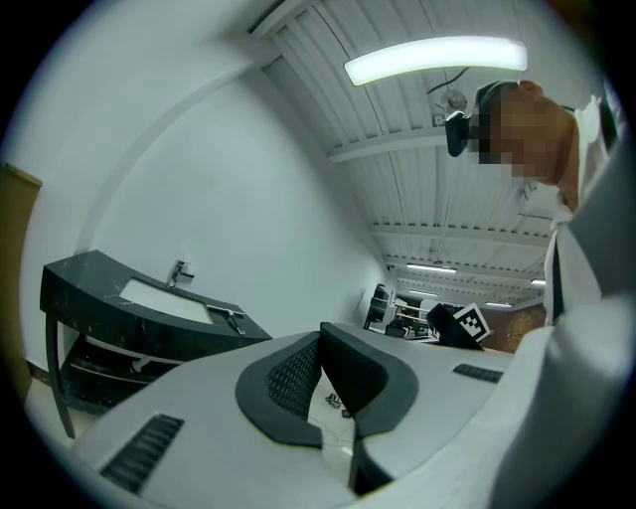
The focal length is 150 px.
Q: Given the spot at (422, 303) and the spot at (361, 182), return the one farther from the camera. Return JSON.
A: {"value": "spot at (422, 303)"}
Q: The spot at (375, 276) is how far from the camera in feet? Return JSON.
A: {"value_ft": 11.5}
Q: Depth of the spot at (418, 279) from the viewer in feet? Return JSON.
A: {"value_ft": 13.9}
Q: Of the spot at (261, 131) and the spot at (320, 124), which lies nearer to the camera? Return JSON.
A: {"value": "spot at (261, 131)"}
Q: Can you tell how far the spot at (308, 327) is from the camera in feet? Return JSON.
A: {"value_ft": 5.6}
